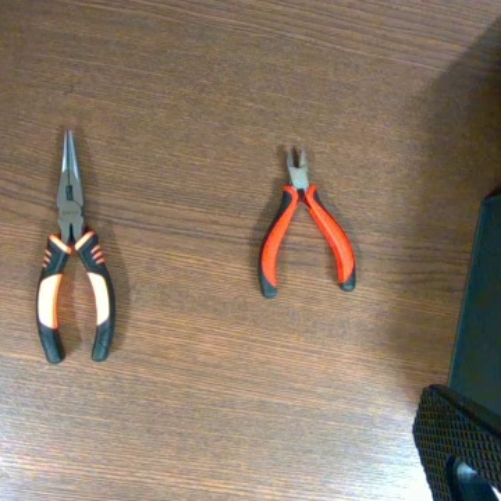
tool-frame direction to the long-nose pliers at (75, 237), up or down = down
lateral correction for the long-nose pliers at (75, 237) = left
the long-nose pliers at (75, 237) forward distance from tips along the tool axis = 22.0 cm
